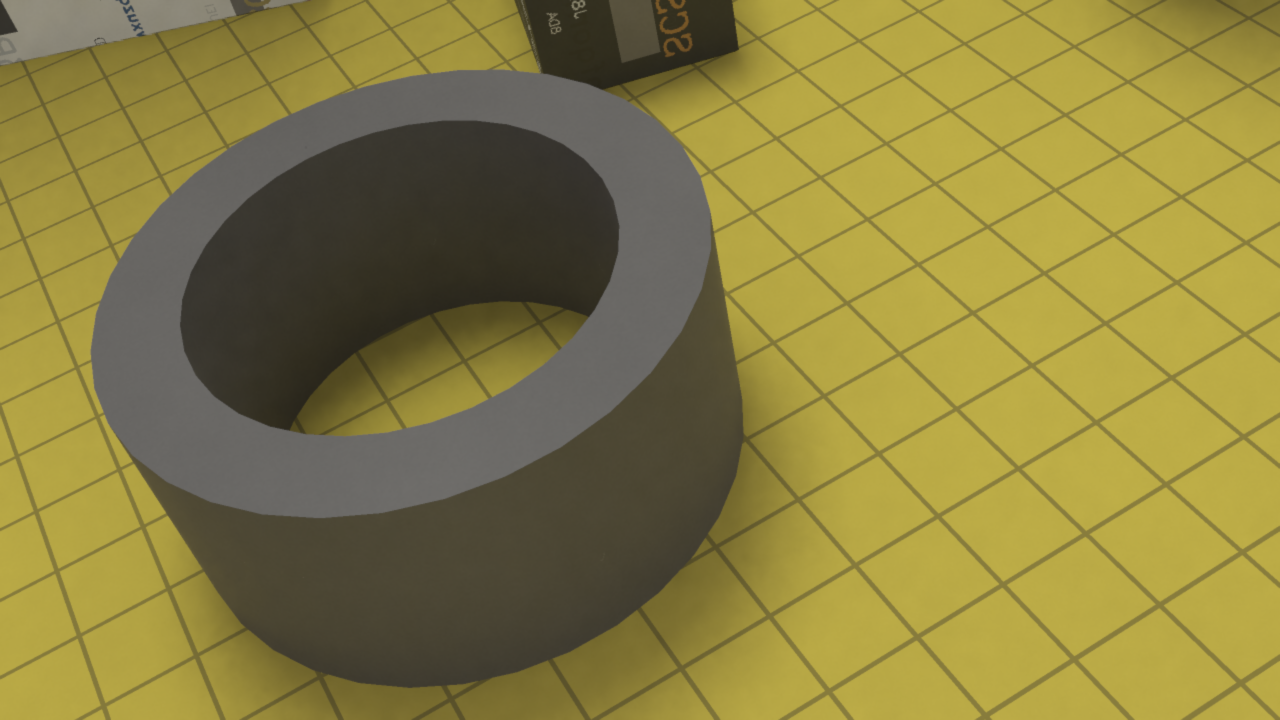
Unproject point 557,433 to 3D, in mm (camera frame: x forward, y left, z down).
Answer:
(221, 12, 11)

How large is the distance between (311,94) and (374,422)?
0.117 metres

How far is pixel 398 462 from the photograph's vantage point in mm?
223

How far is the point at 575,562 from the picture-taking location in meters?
0.238

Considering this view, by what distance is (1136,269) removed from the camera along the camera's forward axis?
29.0 centimetres

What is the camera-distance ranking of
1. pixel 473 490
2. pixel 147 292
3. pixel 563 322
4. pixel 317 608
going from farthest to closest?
pixel 563 322
pixel 147 292
pixel 317 608
pixel 473 490

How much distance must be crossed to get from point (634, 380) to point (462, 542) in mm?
35

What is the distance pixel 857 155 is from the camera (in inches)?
12.85

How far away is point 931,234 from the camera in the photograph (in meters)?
0.306

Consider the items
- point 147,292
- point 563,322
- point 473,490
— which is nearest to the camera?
point 473,490

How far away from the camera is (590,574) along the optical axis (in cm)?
24.2

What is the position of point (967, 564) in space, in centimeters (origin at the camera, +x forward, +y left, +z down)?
(25.1, -5.5, 3.4)

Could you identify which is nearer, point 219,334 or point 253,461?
point 253,461

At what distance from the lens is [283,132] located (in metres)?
0.284

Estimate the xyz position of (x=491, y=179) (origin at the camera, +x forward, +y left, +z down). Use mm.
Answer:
(287, 29, -35)

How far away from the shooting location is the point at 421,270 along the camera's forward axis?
0.305 m

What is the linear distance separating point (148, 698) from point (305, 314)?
79mm

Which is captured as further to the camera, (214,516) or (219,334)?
(219,334)

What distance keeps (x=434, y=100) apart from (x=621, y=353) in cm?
8.0

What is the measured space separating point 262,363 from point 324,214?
3.1cm

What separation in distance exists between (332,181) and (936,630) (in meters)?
0.138

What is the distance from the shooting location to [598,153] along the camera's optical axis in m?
0.264

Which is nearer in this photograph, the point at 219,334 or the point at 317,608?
the point at 317,608
